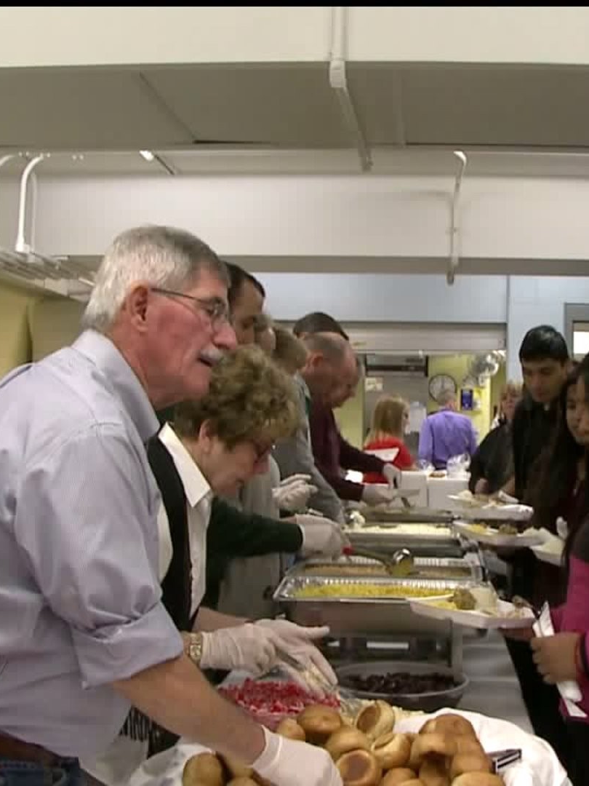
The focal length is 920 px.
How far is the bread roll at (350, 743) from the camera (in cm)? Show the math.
Opposite edges: (324, 747), (366, 735)
Actual size ≈ 6.2 cm
Apparent size = √((366 - 324)² + (747 - 735)²) = 44 px
Depth = focal length · actual size / apparent size = 920 · 6.2 / 44 = 129.6 cm
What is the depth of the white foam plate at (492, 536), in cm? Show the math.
Opposite edges: (458, 531), (542, 540)
Actual size ≈ 27.1 cm
Apparent size = √((542 - 458)² + (540 - 531)²) = 84 px
Depth = focal length · actual size / apparent size = 920 · 27.1 / 84 = 296.8 cm
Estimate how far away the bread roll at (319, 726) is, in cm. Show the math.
Opposite edges: (297, 723), (343, 723)
Actual size ≈ 6.9 cm
Apparent size = 343 - 297 = 46 px
Depth = focal length · actual size / apparent size = 920 · 6.9 / 46 = 138.0 cm
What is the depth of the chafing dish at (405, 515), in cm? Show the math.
Opposite edges: (361, 514), (452, 515)
Actual size ≈ 36.8 cm
Apparent size = √((452 - 361)² + (515 - 514)²) = 91 px
Depth = focal length · actual size / apparent size = 920 · 36.8 / 91 = 372.0 cm
